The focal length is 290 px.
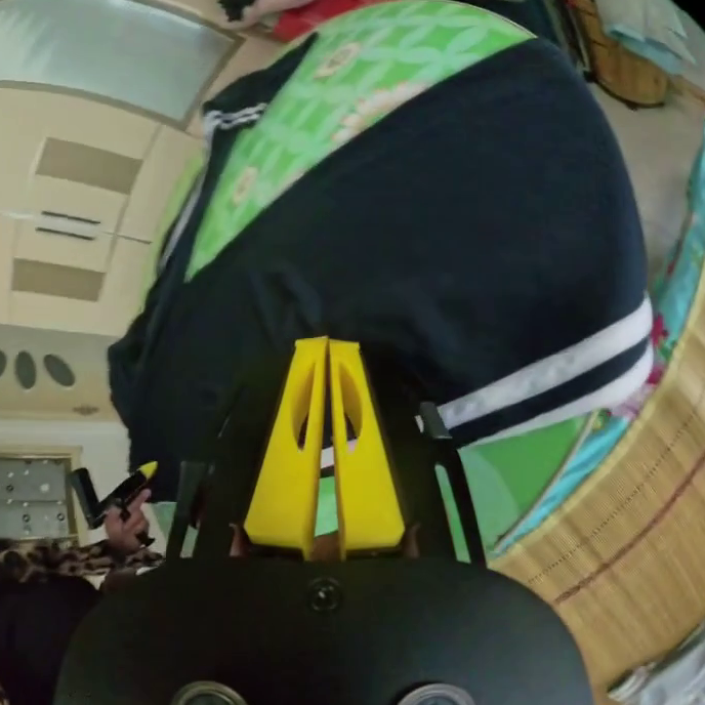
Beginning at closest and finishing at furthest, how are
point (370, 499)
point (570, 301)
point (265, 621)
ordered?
point (265, 621) < point (370, 499) < point (570, 301)

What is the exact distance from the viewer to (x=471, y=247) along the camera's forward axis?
0.14 m

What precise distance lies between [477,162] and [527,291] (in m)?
0.08

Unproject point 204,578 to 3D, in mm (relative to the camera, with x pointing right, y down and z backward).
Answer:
(-28, 43, -39)

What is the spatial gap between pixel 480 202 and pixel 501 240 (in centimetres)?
2.7

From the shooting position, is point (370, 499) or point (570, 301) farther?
point (570, 301)

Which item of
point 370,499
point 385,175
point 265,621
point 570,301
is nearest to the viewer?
point 265,621

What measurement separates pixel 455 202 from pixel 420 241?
0.03m

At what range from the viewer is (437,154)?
0.521 feet

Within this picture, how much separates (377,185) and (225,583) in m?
0.22

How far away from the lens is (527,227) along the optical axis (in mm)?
126

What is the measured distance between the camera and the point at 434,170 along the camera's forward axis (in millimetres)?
159

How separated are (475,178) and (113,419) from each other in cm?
259.1

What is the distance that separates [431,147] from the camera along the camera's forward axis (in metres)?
0.16

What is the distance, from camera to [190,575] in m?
0.04

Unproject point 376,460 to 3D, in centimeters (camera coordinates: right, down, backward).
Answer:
(0.7, 2.9, -7.4)

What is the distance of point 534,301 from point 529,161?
0.08 meters

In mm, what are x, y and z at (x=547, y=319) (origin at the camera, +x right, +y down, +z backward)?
(93, -18, -119)

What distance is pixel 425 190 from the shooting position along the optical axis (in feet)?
0.53

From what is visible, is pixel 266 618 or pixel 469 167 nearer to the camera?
pixel 266 618

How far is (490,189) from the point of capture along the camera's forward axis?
0.14 metres

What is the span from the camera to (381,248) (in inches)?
7.02
